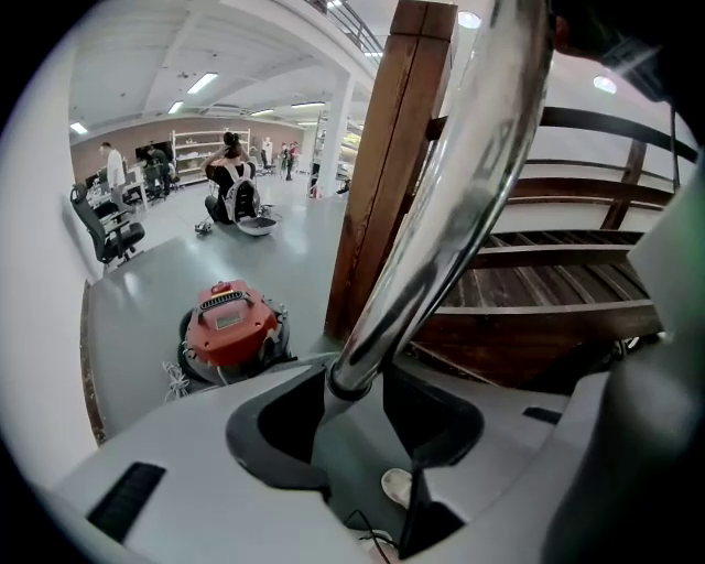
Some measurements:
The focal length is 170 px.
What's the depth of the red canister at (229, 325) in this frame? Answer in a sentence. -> The depth is 32.8 cm.
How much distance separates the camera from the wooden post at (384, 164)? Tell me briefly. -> Roughly 36.7 cm from the viewpoint.
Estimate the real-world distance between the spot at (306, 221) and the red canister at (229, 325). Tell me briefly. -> Looks like 187.8 cm.
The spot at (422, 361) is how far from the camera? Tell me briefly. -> Roughly 84.9 cm.
